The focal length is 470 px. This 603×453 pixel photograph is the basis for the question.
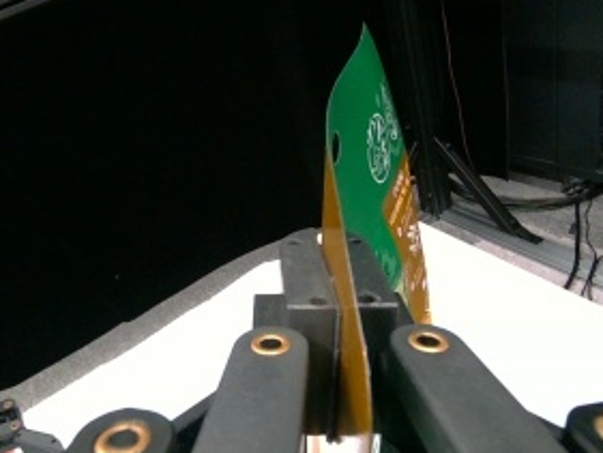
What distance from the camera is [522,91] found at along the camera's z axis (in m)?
1.542

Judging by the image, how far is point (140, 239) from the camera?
48.97 inches

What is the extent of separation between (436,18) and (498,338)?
49.98 inches

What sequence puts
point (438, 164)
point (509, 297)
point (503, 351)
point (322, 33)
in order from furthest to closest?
1. point (438, 164)
2. point (322, 33)
3. point (509, 297)
4. point (503, 351)

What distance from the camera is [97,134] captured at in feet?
3.546

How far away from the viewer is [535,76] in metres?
1.486

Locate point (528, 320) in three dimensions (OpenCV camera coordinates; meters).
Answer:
(0.201, 0.084, 0.420)

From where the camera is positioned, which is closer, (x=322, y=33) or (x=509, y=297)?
(x=509, y=297)

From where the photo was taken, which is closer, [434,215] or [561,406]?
[561,406]

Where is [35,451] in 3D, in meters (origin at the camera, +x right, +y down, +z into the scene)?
(-0.187, 0.158, 0.314)

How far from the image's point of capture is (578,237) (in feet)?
4.656

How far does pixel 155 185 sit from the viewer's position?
3.955ft

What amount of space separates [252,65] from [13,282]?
810 millimetres

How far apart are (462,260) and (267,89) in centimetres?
89.9

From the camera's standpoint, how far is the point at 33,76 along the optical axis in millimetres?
968

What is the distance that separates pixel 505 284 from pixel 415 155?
1120 millimetres

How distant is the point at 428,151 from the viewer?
4.921ft
